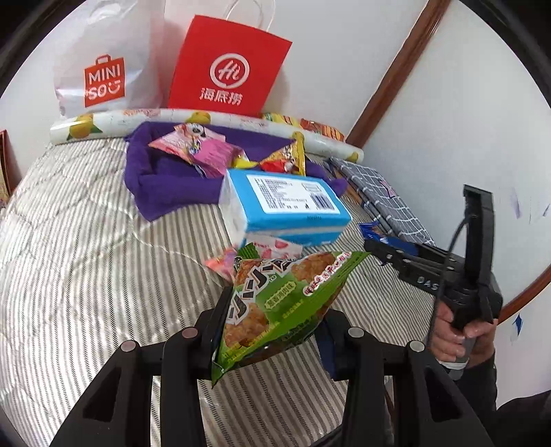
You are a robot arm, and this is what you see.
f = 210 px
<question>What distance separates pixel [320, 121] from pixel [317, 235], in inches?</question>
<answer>~23.1 in</answer>
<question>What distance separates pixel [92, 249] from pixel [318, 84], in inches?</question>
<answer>~28.0 in</answer>
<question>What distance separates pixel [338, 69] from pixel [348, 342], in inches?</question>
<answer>~29.6 in</answer>
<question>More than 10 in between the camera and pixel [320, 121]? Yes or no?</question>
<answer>yes</answer>
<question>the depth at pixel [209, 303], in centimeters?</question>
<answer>~18.3 cm</answer>
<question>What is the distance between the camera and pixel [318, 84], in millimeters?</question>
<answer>~532 mm</answer>
